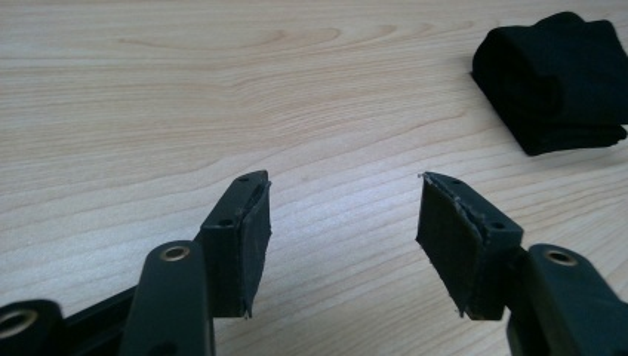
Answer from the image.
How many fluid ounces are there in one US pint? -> 16 US fluid ounces
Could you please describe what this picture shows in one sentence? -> Two black gripper jaws are held apart above a pale wood-grain surface, with a folded piece of black fabric in the upper right corner.
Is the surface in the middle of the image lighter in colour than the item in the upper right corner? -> Yes, the surface is lighter in colour than that item.
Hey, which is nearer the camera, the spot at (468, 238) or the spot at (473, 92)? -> spot at (468, 238)
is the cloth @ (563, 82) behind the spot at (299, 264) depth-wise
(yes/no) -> yes
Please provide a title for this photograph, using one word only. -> Gripper
